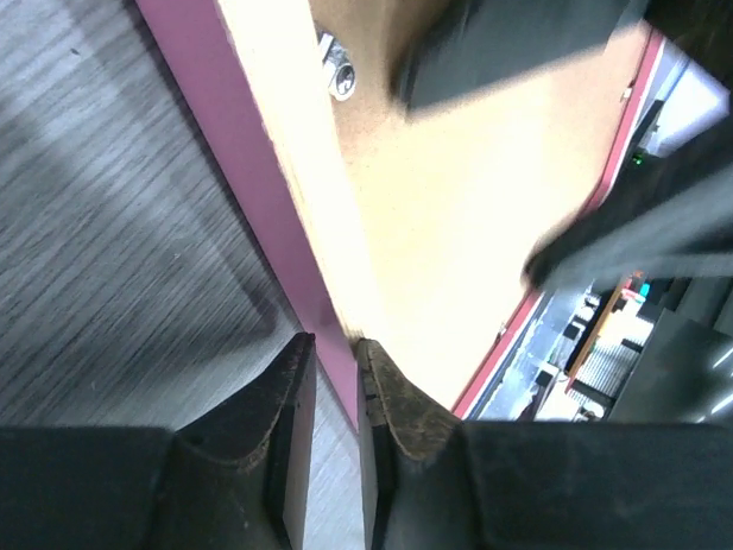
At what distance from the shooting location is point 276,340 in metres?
0.149

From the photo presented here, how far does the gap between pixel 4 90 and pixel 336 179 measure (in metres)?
0.056

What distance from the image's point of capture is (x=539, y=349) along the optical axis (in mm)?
772

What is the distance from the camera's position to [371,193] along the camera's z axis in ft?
0.493

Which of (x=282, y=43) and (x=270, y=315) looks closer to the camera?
(x=282, y=43)

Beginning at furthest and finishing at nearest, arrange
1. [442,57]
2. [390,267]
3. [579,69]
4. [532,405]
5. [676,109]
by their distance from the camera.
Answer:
[532,405] > [676,109] > [579,69] > [390,267] > [442,57]

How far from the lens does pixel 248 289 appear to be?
12.7cm

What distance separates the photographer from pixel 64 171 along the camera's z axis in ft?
0.248

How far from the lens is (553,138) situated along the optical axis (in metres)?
0.288

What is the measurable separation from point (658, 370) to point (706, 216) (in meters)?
3.988

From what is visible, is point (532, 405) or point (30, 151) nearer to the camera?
point (30, 151)

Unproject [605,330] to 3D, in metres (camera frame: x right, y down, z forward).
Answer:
(1.465, 0.345, 3.227)

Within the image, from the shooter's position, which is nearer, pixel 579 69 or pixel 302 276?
pixel 302 276

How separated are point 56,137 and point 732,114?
0.333 feet

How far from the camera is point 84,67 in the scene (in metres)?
0.072

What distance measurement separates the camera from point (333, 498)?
0.267 m

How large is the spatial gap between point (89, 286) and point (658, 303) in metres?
4.066

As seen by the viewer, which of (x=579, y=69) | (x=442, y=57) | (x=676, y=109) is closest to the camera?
(x=442, y=57)

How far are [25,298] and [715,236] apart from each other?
128 mm

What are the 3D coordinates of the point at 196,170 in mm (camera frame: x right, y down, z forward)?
(-33, -20, 97)

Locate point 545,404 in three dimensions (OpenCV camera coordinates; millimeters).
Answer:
(409, 297, 1192)

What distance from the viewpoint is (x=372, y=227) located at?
159mm

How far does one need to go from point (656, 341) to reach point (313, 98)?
4060 millimetres
